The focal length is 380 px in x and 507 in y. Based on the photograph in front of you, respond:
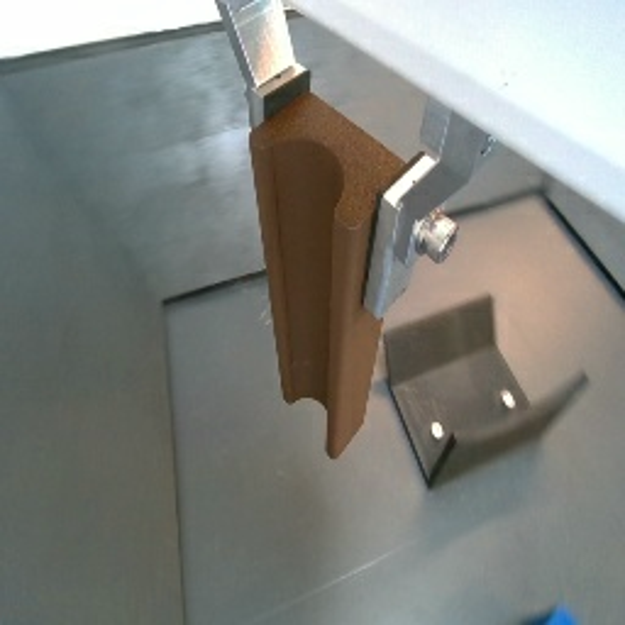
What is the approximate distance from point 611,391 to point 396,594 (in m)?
0.265

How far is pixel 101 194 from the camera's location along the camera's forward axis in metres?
0.393

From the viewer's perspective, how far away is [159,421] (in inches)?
13.36

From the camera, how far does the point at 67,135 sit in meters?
0.383

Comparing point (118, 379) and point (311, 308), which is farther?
point (118, 379)

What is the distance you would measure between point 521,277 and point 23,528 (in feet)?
1.605

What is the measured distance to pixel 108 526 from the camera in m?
0.264

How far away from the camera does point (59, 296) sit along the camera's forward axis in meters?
0.317

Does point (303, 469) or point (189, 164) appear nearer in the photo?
point (303, 469)

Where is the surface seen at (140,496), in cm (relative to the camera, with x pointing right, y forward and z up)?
(-12.7, 29.2, -10.5)

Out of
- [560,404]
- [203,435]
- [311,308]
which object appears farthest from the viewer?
[203,435]

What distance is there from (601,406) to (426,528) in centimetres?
20.3

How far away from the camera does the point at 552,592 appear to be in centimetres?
29.0

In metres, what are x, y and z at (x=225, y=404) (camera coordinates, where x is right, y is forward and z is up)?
(-0.076, 0.365, -0.064)

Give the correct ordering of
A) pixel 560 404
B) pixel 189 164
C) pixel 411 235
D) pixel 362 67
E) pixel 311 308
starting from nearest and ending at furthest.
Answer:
pixel 411 235 → pixel 311 308 → pixel 560 404 → pixel 189 164 → pixel 362 67

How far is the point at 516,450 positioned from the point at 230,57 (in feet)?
1.348

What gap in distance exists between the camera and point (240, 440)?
1.140 feet

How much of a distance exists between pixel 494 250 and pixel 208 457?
1.220 ft

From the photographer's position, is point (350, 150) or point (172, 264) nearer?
point (350, 150)

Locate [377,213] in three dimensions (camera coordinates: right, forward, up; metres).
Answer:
(0.022, 0.115, 0.023)

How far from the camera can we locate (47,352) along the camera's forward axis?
0.941 feet

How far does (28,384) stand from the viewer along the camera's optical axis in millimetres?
266

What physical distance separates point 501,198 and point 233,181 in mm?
347
